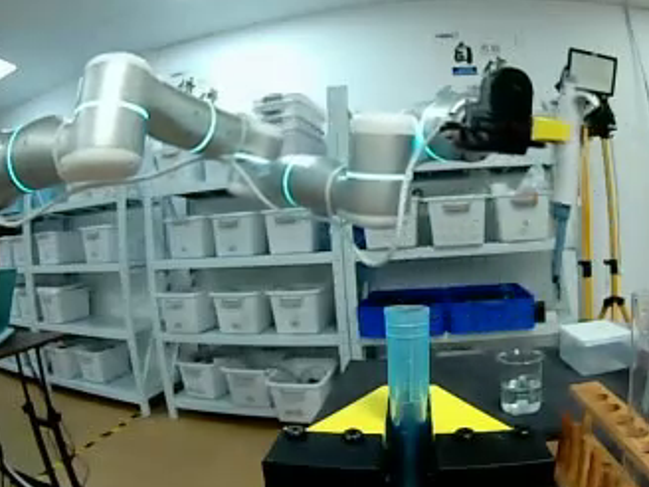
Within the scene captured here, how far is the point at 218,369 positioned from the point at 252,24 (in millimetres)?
2354

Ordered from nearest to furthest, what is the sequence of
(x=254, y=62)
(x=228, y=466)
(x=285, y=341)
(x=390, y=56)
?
(x=228, y=466) → (x=285, y=341) → (x=390, y=56) → (x=254, y=62)

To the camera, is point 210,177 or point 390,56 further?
point 390,56

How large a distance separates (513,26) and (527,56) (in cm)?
24.0

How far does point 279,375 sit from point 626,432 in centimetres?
203.3

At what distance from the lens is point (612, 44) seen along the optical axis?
2.115 m

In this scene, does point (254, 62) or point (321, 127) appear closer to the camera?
point (321, 127)

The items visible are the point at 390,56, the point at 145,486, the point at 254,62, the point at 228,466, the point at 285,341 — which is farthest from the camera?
the point at 254,62

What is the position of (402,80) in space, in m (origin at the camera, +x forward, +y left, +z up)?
(2.482, -0.466, 1.040)

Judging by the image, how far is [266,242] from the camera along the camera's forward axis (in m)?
2.296

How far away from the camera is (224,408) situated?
2.229 metres

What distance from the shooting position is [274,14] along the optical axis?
2.677 m

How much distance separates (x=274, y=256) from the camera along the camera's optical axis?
214.9 cm

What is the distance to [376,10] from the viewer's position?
8.300 feet

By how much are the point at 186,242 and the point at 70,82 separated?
8.012 feet

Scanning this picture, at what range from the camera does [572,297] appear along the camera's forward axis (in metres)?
2.155

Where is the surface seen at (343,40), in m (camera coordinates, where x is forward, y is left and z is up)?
(2.586, -0.078, 1.359)

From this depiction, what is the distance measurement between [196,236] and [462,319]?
150.0 centimetres

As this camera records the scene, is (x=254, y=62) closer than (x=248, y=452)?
No

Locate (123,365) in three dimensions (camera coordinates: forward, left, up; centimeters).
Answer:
(278.7, 154.3, -88.5)

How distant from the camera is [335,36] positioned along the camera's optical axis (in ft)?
8.533

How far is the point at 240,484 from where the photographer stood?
1596 mm

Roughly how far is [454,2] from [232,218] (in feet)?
6.569
